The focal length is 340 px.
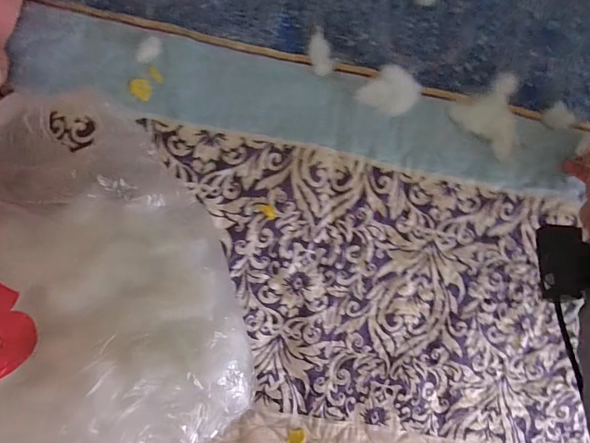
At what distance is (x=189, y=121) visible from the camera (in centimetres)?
39.3

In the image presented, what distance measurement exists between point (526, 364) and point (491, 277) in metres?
0.125

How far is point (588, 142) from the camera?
1.239ft

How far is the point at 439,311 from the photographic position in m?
0.424

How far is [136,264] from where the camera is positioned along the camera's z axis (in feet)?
1.056

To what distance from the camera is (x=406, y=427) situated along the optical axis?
43.1cm

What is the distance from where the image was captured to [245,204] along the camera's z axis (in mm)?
404

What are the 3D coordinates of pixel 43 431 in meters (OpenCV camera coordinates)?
(-0.225, 0.189, 0.318)

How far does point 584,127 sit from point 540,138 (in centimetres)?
5.0

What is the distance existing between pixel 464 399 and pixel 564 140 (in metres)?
0.340

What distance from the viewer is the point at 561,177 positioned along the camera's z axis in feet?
1.314

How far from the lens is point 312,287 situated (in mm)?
420

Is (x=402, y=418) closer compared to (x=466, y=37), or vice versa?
(x=466, y=37)

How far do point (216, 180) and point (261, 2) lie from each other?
19.9 centimetres

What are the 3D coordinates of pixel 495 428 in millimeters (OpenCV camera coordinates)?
(262, 269, 435)

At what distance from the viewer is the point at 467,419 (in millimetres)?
432

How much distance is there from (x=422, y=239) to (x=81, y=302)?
36.3 cm

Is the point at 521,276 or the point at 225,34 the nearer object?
the point at 225,34

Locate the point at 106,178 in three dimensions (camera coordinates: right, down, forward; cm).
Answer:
(-14.7, -3.4, 27.4)

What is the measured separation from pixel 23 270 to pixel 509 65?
0.530 metres
